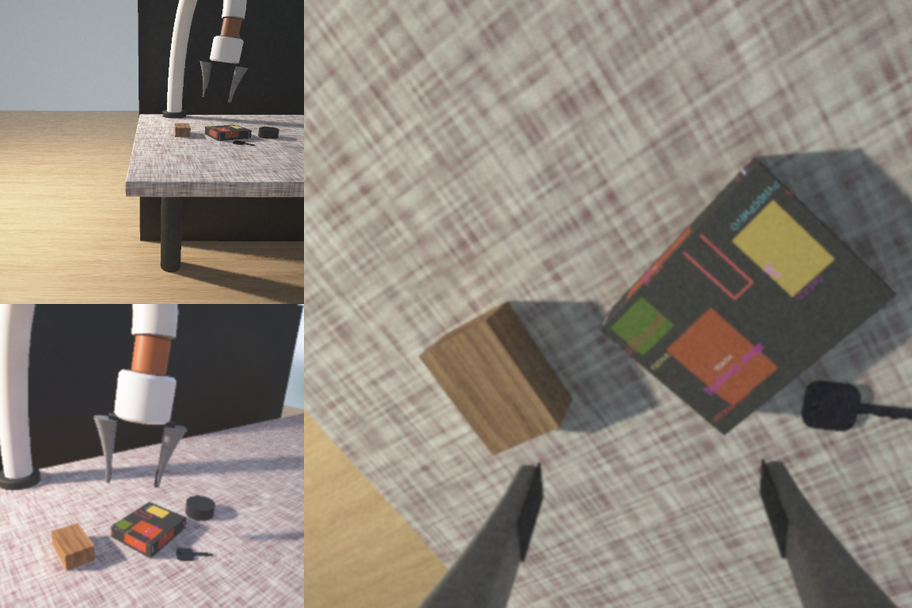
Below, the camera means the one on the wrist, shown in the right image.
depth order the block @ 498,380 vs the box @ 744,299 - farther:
The block.
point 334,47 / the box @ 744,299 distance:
8.6 inches.
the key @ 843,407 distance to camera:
9.3 inches.
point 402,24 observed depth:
8.5 inches.
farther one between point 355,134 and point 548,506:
Point 548,506.
